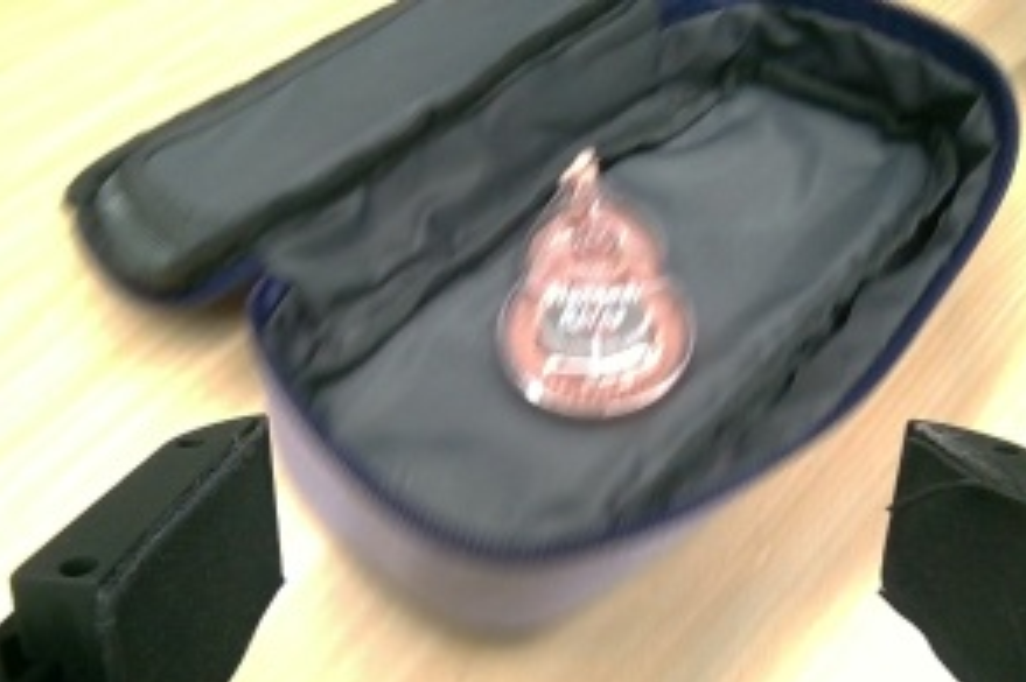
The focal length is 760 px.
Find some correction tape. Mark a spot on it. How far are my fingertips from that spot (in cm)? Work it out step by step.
Where the fingertips would meet: at (579, 470), depth ≈ 11.4 cm
Correction tape: at (593, 320), depth ≈ 21.7 cm
Ahead = object depth − fingertip depth = 21.7 − 11.4 = 10.3 cm
Right of the fingertips ≈ 1.3 cm
Down from the fingertips ≈ -3.6 cm
Straight-line distance = √(ahead² + right² + down²) = √(10.3² + 1.3² + (-3.6)²) = 11.0 cm
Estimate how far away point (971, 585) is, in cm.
8.2
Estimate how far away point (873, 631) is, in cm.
17.9
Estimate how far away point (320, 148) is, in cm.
23.4
